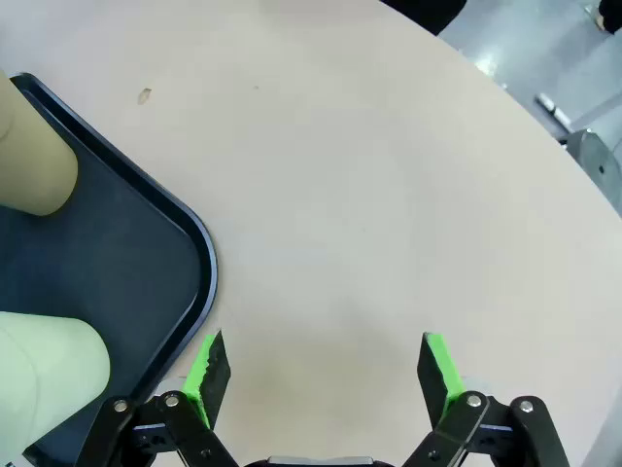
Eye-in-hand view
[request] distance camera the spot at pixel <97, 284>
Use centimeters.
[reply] Looks like 22.9 centimeters.
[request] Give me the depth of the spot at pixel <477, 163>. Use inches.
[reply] 11.4 inches, roughly.
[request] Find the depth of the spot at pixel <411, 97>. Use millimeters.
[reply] It's roughly 291 millimeters from the lens.
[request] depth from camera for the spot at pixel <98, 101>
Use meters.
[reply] Looks like 0.253 meters.
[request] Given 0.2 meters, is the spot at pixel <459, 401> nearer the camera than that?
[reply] Yes
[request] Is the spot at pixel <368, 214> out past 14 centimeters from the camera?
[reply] Yes
